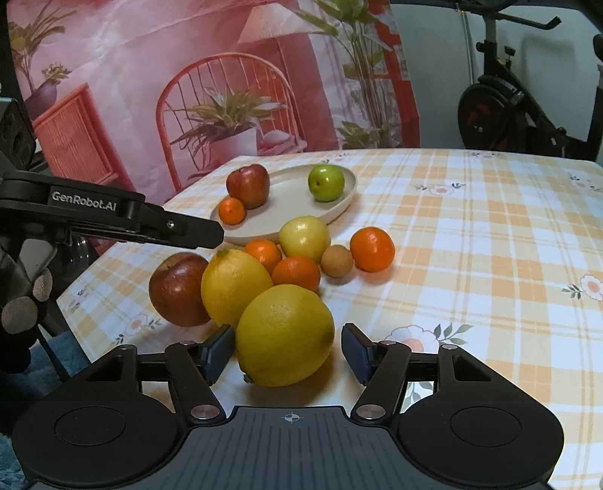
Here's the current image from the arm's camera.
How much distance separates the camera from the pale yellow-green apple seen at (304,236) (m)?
0.237 m from the camera.

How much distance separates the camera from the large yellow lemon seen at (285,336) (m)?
0.123 m from the camera.

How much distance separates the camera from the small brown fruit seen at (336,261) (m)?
0.224 m from the camera.

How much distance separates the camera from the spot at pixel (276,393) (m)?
0.166 m from the camera.

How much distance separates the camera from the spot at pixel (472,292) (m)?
0.176 m from the camera.

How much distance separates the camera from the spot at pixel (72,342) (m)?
0.286 m from the camera.

